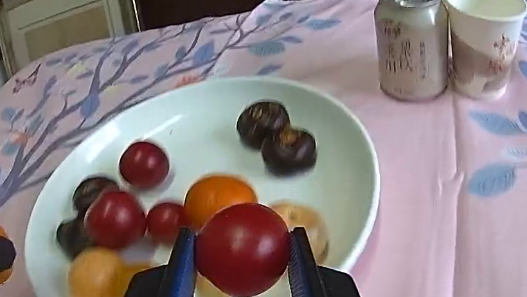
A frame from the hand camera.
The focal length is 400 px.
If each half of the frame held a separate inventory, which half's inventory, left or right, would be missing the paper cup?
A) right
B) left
B) left
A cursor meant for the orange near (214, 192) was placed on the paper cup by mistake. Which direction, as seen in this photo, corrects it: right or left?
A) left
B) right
A) left
